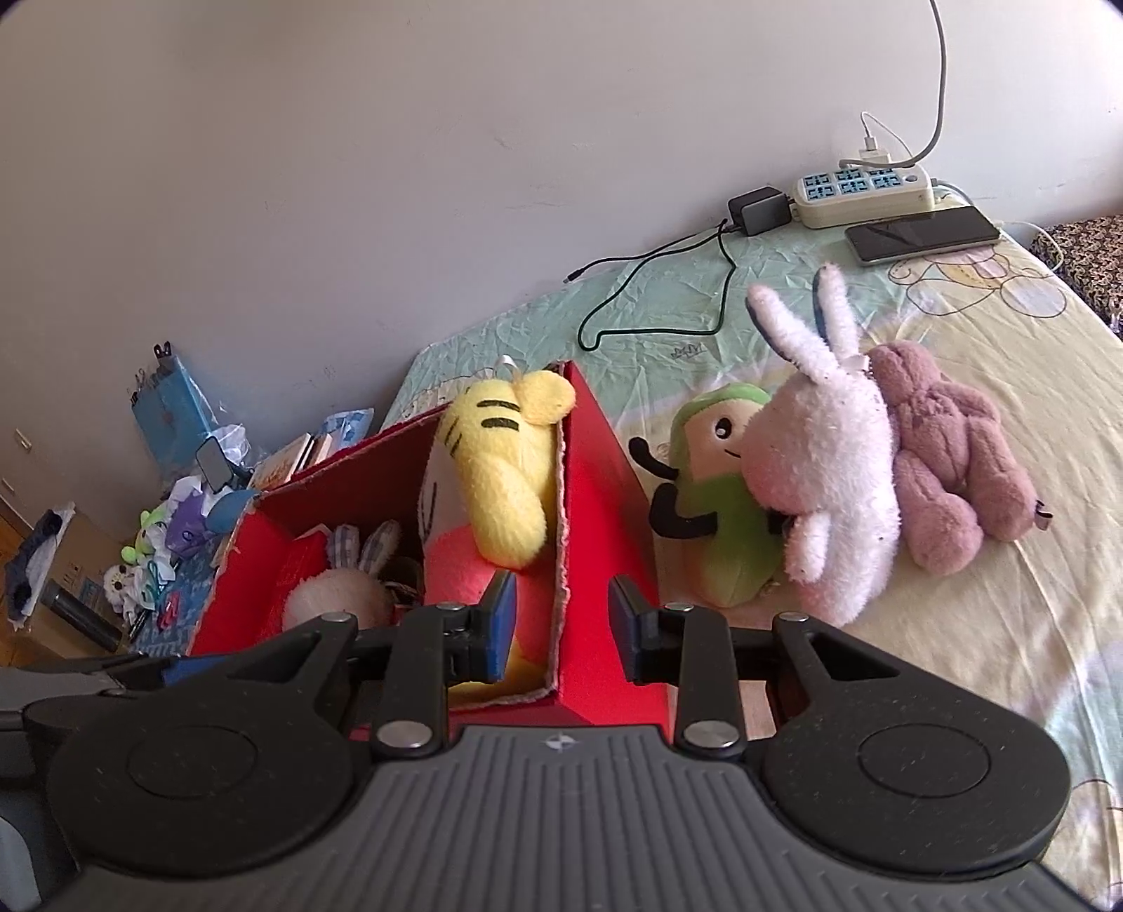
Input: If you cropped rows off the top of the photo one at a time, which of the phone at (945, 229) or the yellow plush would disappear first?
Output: the phone
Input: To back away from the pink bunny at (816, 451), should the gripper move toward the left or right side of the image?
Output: left
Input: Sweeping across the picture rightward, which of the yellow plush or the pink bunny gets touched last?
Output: the pink bunny
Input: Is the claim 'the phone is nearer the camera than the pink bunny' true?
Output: no
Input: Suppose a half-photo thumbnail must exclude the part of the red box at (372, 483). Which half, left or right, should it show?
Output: right
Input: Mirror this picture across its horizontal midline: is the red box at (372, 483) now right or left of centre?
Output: left
